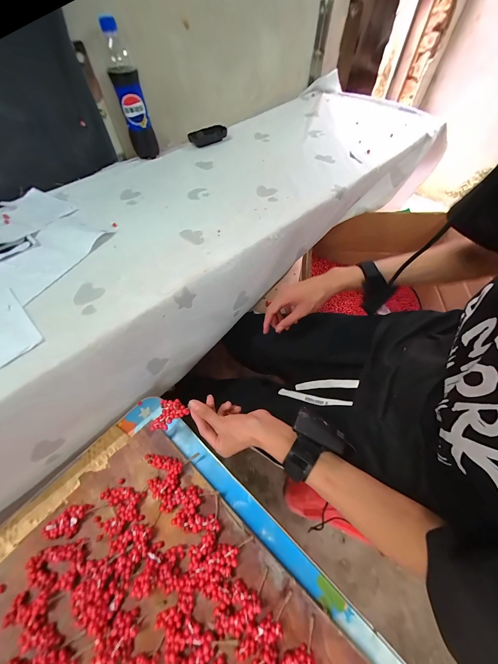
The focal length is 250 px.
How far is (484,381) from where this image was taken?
0.673 feet

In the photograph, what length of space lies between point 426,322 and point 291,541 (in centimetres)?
39.2

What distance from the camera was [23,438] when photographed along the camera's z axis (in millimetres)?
351

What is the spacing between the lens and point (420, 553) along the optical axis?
0.818 feet

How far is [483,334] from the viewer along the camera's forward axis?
0.245m

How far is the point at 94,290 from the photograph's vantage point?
15.23 inches

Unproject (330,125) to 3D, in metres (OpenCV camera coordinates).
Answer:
(0.251, -0.641, 0.767)

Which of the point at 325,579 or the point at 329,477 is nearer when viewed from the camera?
the point at 329,477

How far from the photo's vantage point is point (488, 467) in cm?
19.1

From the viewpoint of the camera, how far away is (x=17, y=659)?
0.974 feet

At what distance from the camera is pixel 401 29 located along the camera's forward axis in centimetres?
161.3

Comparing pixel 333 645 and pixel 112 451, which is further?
pixel 112 451

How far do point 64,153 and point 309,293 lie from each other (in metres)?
0.665

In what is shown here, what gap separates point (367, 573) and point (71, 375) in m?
0.963

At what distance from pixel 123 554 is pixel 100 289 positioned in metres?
0.381

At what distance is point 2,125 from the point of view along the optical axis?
508 millimetres

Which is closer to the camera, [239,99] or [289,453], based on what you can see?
[289,453]

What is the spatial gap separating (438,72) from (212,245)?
2.074 metres

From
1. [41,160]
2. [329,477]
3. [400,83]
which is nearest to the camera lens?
[329,477]

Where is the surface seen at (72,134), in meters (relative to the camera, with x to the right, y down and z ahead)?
(-0.397, -0.443, 0.550)

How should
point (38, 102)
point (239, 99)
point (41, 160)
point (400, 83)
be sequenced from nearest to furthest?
point (38, 102)
point (41, 160)
point (239, 99)
point (400, 83)

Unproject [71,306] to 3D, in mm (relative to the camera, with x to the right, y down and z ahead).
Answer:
(-266, -39, 368)

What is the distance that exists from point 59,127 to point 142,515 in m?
0.781
